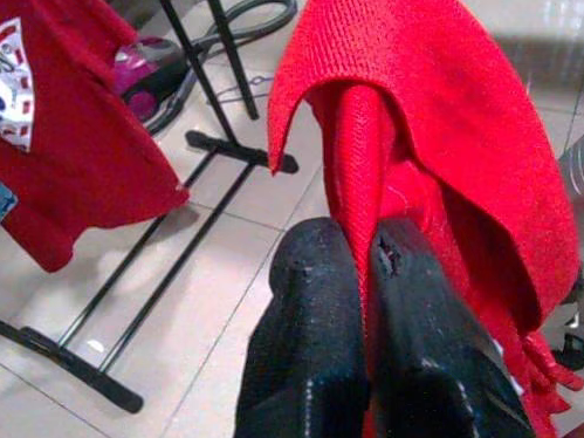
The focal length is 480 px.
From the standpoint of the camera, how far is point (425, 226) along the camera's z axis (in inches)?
4.28

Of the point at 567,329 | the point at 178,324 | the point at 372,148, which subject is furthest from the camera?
the point at 178,324

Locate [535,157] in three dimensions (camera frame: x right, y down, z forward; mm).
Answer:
(64, -16, 121)

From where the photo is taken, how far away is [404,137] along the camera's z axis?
0.10 metres

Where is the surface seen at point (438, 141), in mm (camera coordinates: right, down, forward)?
(34, -18, 109)

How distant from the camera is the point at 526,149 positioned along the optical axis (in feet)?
0.39

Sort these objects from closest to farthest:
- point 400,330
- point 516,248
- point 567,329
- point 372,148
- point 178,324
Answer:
1. point 400,330
2. point 372,148
3. point 516,248
4. point 567,329
5. point 178,324

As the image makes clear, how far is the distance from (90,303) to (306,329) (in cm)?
119.4

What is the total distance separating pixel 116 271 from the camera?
1.18 meters

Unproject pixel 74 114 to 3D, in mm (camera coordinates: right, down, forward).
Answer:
(-361, -175, 799)

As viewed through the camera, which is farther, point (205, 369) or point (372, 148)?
point (205, 369)

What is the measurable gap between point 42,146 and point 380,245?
2.862 feet

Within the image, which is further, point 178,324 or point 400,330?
point 178,324

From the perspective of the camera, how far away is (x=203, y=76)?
3.701 feet

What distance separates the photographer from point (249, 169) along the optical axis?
1.27 metres

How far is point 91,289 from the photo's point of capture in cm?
117.5

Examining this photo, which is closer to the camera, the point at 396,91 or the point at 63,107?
the point at 396,91

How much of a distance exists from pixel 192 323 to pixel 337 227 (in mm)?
1024

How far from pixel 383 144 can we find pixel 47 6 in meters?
0.76

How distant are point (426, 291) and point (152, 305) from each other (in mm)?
1102

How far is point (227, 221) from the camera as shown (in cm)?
119.4

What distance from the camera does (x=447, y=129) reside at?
0.363 feet

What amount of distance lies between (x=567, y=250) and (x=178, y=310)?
1.02 meters
